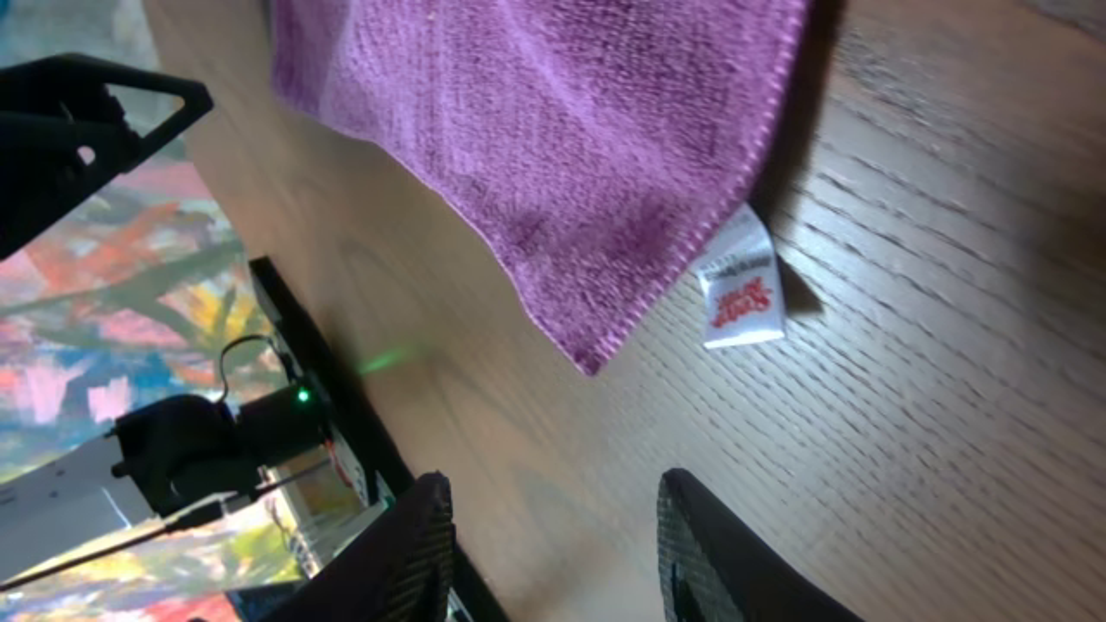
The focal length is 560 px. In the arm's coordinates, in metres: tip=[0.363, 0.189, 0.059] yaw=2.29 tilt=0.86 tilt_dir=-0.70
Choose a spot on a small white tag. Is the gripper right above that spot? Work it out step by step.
Small white tag: at (735, 266)
Going straight down, the gripper lands at: (773, 351)
Gap right in the picture ~ -0.013 m
Gap up in the picture ~ 0.018 m
Picture right, in the arm's axes = (cos(yaw), sin(yaw)) = (cos(2.29), sin(2.29)) = (-0.659, 0.752)
Picture up, in the arm's axes = (-sin(yaw), cos(yaw)) = (-0.752, -0.659)
Move = gap right * picture right + gap up * picture up = -0.013 * (-0.659, 0.752) + 0.018 * (-0.752, -0.659) = (-0.005, -0.022) m
New position = tip + move = (0.363, 0.189) + (-0.005, -0.022) = (0.358, 0.167) m
Length of the move = sqrt((-0.005)**2 + (-0.022)**2) = 0.023 m
Lined up (within 0.02 m)? 0.023 >= 0.02, so no
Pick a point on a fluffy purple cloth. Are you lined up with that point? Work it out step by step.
Fluffy purple cloth: at (578, 113)
Going straight down, the gripper lands at: (773, 351)
Gap right in the picture ~ -0.067 m
Gap up in the picture ~ 0.045 m
Picture right, in the arm's axes = (cos(yaw), sin(yaw)) = (cos(2.29), sin(2.29)) = (-0.659, 0.752)
Picture up, in the arm's axes = (-sin(yaw), cos(yaw)) = (-0.752, -0.659)
Move = gap right * picture right + gap up * picture up = -0.067 * (-0.659, 0.752) + 0.045 * (-0.752, -0.659) = (0.010, -0.080) m
New position = tip + move = (0.363, 0.189) + (0.010, -0.080) = (0.373, 0.109) m
Length of the move = sqrt(0.010**2 + (-0.080)**2) = 0.081 m
Lined up (within 0.02 m)? 0.081 >= 0.02, so no
